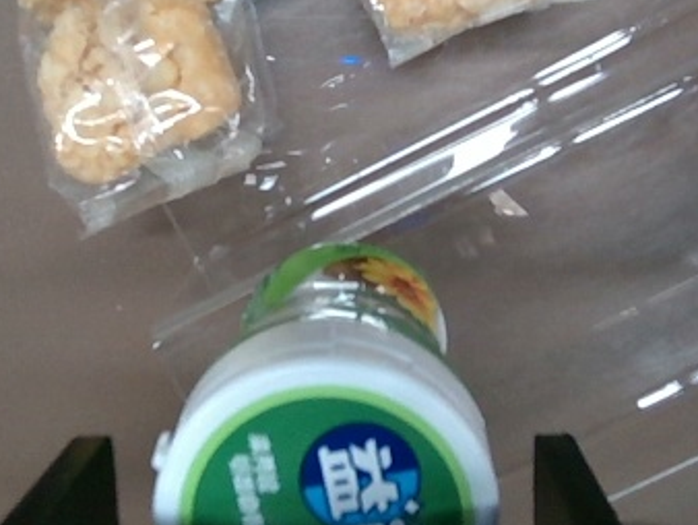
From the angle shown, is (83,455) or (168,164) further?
(168,164)

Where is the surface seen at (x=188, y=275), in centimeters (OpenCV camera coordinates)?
(-5.9, 0.4, 29.8)

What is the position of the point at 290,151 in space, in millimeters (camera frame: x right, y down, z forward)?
(-21, -40, 285)

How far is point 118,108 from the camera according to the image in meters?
0.232

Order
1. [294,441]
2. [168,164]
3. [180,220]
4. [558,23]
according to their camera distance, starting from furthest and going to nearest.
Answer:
1. [180,220]
2. [558,23]
3. [168,164]
4. [294,441]

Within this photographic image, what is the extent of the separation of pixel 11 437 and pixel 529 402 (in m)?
0.197

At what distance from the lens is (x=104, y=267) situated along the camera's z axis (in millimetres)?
299

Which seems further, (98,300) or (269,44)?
(98,300)

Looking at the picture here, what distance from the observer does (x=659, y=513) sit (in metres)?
0.313

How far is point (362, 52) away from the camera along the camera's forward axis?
276 mm

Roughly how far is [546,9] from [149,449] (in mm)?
220

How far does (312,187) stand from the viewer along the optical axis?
0.944 ft

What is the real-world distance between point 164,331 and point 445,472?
19.6 centimetres

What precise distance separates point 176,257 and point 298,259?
11.2 centimetres

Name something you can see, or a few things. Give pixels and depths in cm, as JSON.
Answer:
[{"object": "gum", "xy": [323, 501], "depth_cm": 12.8}]

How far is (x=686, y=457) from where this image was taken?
307 millimetres

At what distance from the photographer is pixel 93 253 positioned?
0.298 m

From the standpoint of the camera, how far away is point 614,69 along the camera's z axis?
0.273m
